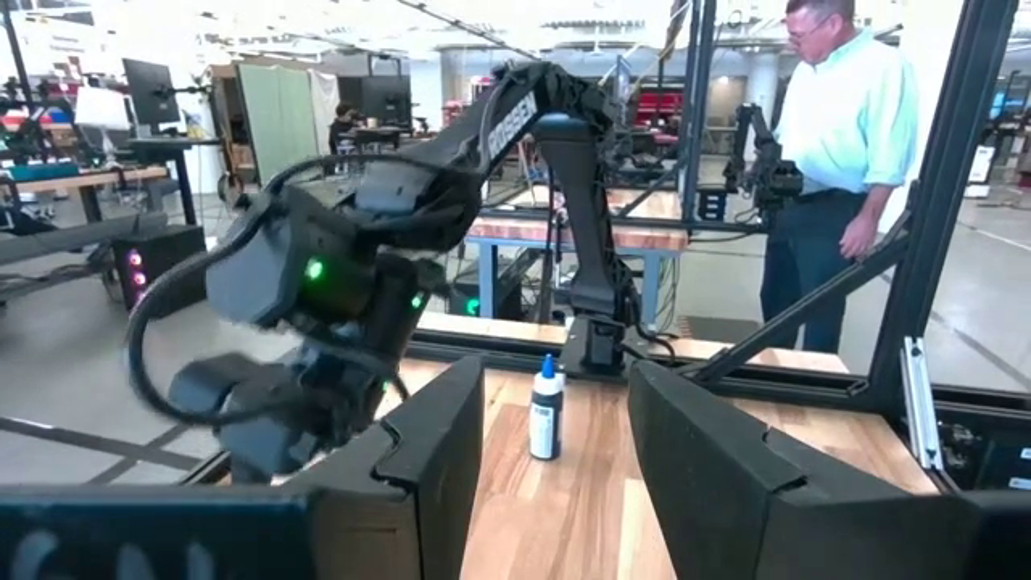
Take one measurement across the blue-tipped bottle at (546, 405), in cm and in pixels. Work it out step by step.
Physical size ~ 12.3 cm
Edge pixels: (543, 460), (550, 355)
Size in pixels = sqrt((550 - 543)**2 + (460 - 355)**2) = 105 px
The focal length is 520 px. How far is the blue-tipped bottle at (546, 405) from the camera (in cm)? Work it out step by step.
Depth = focal length * physical size / size in pixels = 520 * 12.3 / 105 = 60.9 cm
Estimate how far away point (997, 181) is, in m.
4.618
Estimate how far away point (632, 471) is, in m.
0.575
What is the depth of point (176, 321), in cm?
325.2
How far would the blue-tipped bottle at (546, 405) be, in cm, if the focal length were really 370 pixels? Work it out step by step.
Depth = focal length * physical size / size in pixels = 370 * 12.3 / 105 = 43.3 cm
